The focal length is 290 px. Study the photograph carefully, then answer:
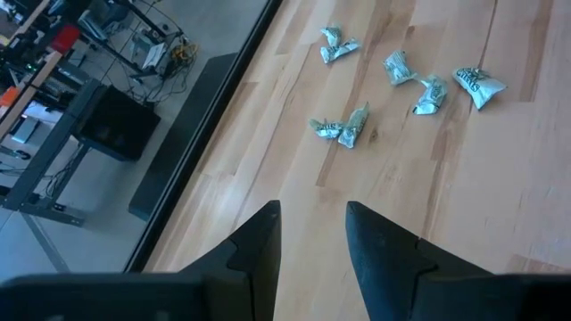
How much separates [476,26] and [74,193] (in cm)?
363.2

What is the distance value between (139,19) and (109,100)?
148.6 centimetres

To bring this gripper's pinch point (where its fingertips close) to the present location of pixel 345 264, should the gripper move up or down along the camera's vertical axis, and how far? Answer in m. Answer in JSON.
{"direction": "down", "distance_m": 0.073}

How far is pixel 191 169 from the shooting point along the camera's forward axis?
0.461m

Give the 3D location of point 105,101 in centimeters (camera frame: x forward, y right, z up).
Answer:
(233.0, -148.4, 50.5)

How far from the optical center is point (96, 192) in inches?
106.06

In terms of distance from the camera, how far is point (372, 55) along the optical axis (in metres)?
0.360

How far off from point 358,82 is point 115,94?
2.583 metres

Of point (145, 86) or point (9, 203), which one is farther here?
point (145, 86)

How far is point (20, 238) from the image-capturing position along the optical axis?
320.8 cm

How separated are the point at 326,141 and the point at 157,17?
3.796 meters

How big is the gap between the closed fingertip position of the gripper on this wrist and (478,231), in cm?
17.5

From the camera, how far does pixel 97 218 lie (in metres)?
2.454

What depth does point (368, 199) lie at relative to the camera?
0.910 ft

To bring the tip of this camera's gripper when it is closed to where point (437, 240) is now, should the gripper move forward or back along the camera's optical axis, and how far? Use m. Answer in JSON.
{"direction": "forward", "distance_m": 0.120}

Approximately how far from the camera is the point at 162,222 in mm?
436

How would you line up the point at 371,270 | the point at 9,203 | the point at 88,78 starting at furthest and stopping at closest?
1. the point at 88,78
2. the point at 9,203
3. the point at 371,270

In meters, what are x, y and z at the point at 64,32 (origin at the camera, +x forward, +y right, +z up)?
(2.918, -2.282, 1.335)

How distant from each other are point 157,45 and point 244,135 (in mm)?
3316

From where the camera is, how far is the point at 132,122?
2482 mm

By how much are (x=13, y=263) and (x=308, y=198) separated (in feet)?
13.350

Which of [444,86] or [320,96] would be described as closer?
[444,86]

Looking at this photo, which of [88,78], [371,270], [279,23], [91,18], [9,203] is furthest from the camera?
[91,18]

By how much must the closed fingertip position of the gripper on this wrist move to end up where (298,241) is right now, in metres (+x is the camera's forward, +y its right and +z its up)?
(0.189, 0.001, -0.062)

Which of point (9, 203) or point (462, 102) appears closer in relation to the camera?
point (462, 102)

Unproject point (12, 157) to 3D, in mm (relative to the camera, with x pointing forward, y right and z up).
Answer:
(2585, -2496, 53)

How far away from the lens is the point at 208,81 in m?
2.394
